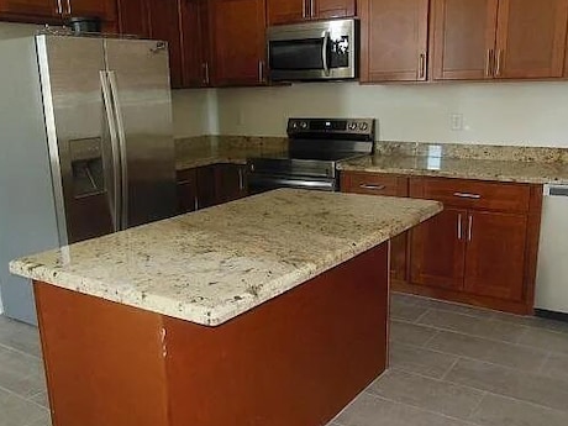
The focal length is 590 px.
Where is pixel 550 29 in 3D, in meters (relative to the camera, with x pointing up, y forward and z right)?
(1.05, 3.43, 1.52)

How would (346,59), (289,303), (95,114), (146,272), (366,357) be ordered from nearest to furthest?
(146,272) → (289,303) → (366,357) → (95,114) → (346,59)

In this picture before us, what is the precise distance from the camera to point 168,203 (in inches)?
156

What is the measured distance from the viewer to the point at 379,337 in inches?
111

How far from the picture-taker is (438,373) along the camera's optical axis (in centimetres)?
290

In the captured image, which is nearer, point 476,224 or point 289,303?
point 289,303

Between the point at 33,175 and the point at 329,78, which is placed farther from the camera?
the point at 329,78

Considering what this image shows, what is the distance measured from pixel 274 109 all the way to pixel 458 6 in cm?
184

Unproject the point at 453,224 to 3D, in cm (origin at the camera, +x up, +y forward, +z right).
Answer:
(-7, 370, 107)

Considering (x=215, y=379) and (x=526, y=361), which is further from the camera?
(x=526, y=361)

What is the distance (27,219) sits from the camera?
3498 mm

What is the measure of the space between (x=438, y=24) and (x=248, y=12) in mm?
1534

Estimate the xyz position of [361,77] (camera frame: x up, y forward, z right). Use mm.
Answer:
(944, 4138, 536)

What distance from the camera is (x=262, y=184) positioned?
4486mm

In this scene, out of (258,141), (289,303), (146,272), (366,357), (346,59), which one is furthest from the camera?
(258,141)

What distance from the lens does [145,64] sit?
363cm

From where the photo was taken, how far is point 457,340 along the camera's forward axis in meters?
3.29

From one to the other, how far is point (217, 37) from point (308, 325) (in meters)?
3.23

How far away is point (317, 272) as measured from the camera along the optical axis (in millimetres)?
1755

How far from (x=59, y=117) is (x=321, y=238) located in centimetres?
191

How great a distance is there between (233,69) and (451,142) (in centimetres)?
181

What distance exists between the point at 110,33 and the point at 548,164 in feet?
9.65

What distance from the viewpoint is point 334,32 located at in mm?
4132
